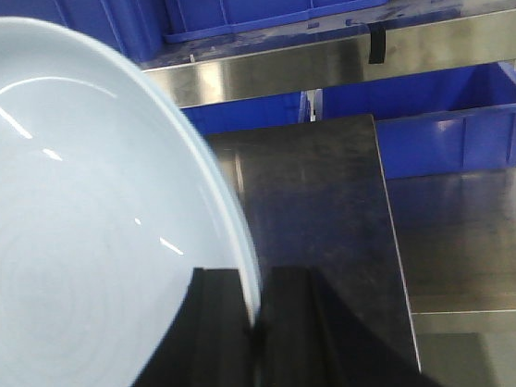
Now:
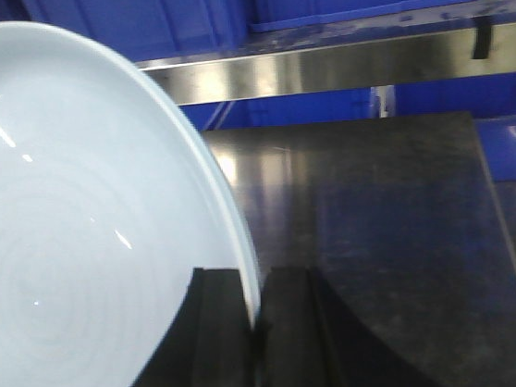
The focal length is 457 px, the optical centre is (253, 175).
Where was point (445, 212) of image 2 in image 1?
[341, 214]
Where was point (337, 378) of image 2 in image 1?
on the gripper
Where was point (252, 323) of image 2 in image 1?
on the gripper
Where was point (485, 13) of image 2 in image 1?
[384, 18]
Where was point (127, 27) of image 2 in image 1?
hidden
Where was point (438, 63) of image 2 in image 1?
[339, 69]
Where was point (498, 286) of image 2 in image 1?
[383, 284]
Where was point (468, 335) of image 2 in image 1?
hidden
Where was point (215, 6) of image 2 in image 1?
[123, 18]
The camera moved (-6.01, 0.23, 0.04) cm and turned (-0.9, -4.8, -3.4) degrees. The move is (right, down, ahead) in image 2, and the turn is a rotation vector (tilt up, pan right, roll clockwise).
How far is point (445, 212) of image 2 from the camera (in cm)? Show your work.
Match in image 1: (341, 214)
Lens distortion: small
Without the rotation = (341, 214) rotated by (0.9, 4.8, 3.4) degrees = (379, 214)
Shift in x = 379 - 445 = -66 px
Pixels from centre = 379 - 253 = 126 px
Depth = (focal length * move right - pixels from centre * move ahead) / shift = (457 * (-6.01) - 126 * 0.04) / (-66) = (-2746.57 - 5.04) / (-66) = -2751.61 / (-66) = 41.7 cm
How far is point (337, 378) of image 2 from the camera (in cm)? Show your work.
Match in image 1: it moves with the camera, so can't triangulate
Depth by eye ≈ 7.3 cm
